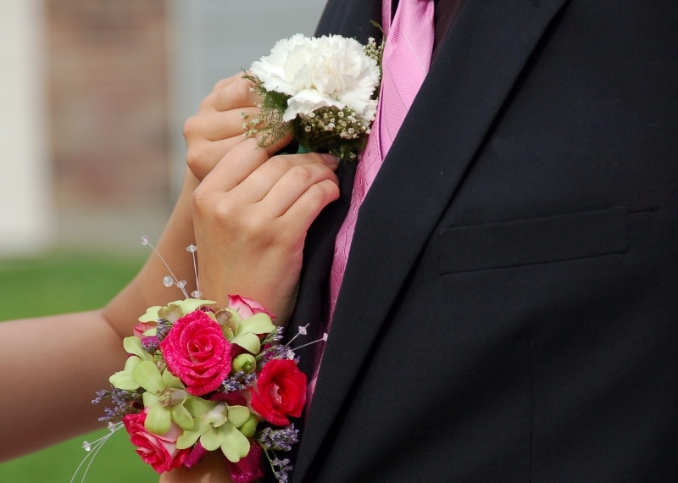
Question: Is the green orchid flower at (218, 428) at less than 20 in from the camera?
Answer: no

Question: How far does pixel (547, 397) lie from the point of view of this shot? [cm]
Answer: Roughly 68.4 cm.

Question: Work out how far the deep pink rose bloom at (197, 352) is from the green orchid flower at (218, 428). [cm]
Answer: 4.5 cm or so.

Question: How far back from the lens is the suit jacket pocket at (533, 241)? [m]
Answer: Somewhere near 0.682 m.

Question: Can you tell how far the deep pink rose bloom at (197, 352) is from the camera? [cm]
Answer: Its depth is about 74.2 cm.

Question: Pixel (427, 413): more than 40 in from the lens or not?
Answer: no

